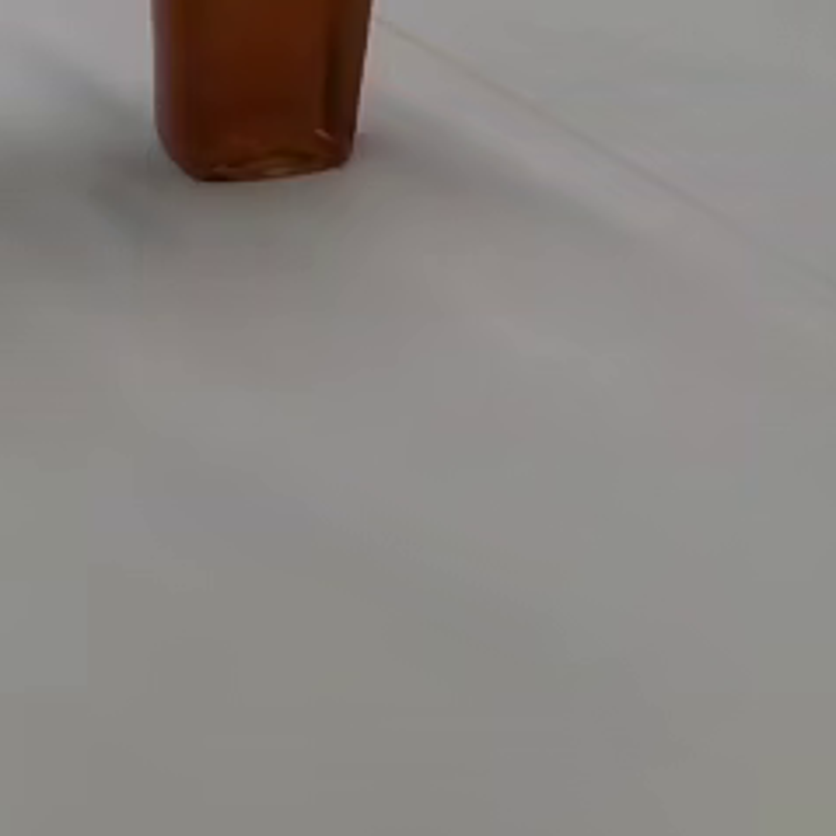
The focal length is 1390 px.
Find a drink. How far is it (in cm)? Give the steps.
Location: (260, 26)
Edge pixels: (158, 53), (360, 72)
Size in pixels = √((360 − 158)² + (72 − 53)²) = 203 px
Real size ≈ 5.7 cm
Depth = focal length × real size / size in pixels = 1390 × 5.7 / 203 = 39.0 cm
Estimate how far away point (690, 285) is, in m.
0.356
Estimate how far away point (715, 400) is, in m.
0.312
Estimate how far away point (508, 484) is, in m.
0.282
